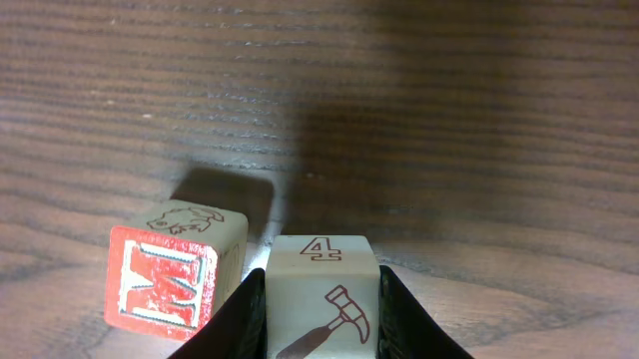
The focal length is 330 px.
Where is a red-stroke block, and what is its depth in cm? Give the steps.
Location: (163, 265)
Endpoints: (108, 275), (214, 295)
Apparent span = √((214 - 108)² + (295 - 275)²) = 108 px
True span ≈ 3.0 cm
Depth = focal length × true span / apparent span = 330 × 3.0 / 108 = 9.2 cm
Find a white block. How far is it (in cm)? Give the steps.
Location: (322, 268)
Endpoints: (267, 297), (377, 297)
Apparent span = 377 - 267 = 110 px
True span ≈ 2.8 cm
Depth = focal length × true span / apparent span = 330 × 2.8 / 110 = 8.4 cm
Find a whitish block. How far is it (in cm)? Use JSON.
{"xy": [178, 247], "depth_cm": 8.6}
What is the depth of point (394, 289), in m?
0.08
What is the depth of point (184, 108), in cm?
10.9
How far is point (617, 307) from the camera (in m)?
0.11
